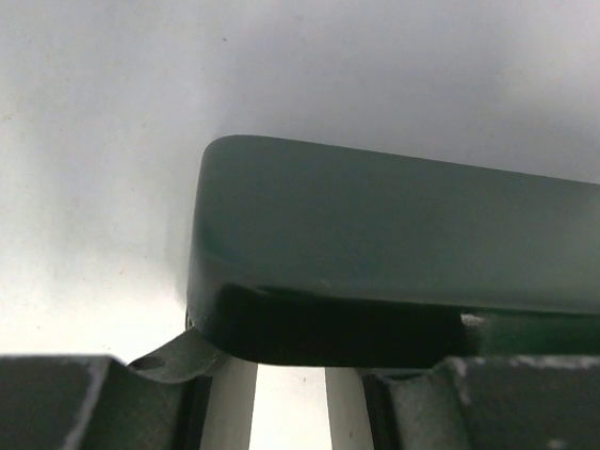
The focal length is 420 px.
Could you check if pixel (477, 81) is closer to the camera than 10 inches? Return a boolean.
True
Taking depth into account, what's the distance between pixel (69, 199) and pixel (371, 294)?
4.2 inches.
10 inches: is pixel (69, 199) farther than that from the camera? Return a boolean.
False
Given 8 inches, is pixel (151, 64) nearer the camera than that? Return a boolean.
True
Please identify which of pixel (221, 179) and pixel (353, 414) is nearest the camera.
Pixel (353, 414).
